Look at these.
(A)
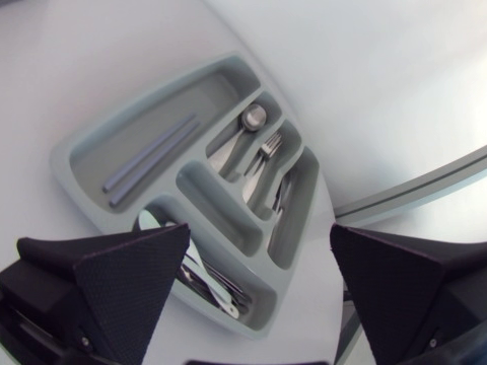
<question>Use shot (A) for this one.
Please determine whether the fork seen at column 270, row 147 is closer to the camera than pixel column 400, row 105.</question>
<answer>Yes</answer>
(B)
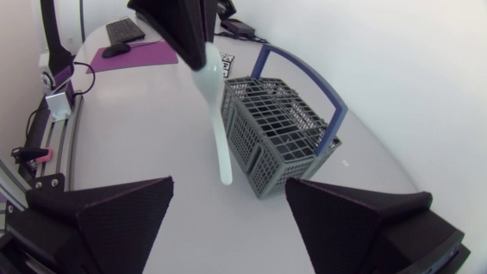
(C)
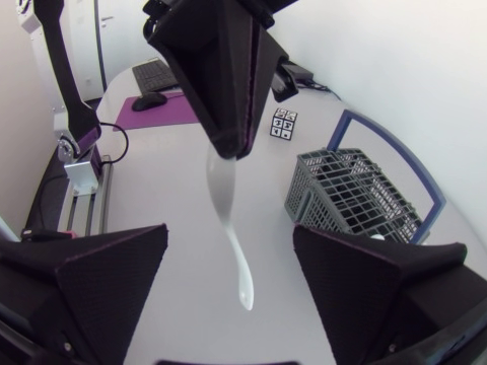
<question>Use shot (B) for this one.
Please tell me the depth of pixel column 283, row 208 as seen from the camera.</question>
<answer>Its depth is about 344 mm.</answer>
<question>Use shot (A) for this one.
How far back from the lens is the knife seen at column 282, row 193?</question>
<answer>That's 395 mm.</answer>
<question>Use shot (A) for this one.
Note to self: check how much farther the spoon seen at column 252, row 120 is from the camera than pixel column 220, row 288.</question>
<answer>It's 155 mm farther away.</answer>
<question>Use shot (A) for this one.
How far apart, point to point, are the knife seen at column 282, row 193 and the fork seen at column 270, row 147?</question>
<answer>Close to 84 mm.</answer>
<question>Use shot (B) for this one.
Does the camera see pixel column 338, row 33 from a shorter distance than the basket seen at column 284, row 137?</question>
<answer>No</answer>
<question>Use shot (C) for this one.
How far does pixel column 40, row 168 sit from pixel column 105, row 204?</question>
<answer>About 1847 mm apart.</answer>
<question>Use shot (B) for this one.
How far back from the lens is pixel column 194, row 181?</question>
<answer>Maybe 341 mm.</answer>
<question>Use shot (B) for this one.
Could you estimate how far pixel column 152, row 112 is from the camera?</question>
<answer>Its depth is about 440 mm.</answer>
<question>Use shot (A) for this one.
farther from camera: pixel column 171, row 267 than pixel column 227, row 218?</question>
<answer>No</answer>
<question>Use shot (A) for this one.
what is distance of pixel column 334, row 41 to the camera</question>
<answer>The depth is 487 mm.</answer>
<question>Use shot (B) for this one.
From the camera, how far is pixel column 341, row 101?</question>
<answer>Looks like 245 mm.</answer>
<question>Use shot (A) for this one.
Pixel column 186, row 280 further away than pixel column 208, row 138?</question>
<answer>No</answer>
